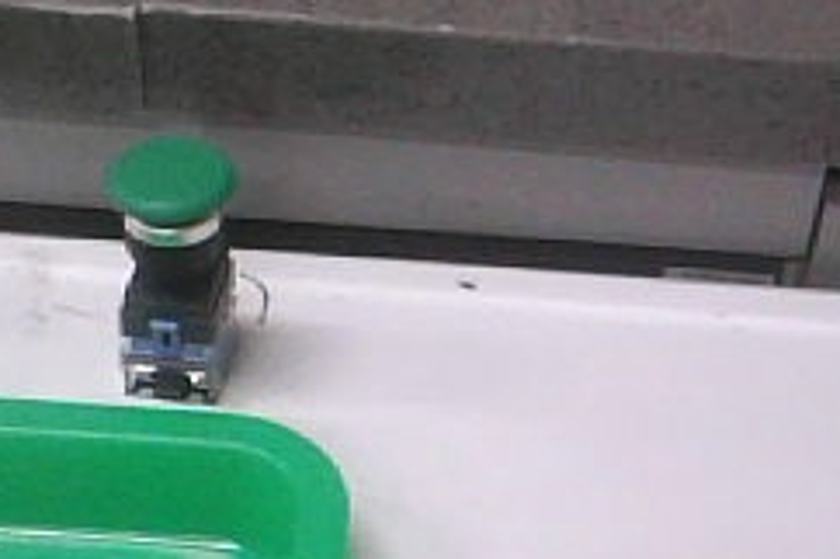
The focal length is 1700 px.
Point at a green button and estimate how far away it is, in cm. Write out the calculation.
Location: (168, 182)
Opposite edges: (105, 182), (237, 182)
Apparent size = 237 - 105 = 132 px
Actual size ~ 3.8 cm
Distance from the camera = focal length * actual size / apparent size = 1700 * 3.8 / 132 = 48.9 cm
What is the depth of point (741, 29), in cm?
54.0
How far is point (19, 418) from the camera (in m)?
0.474
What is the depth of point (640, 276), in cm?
59.3
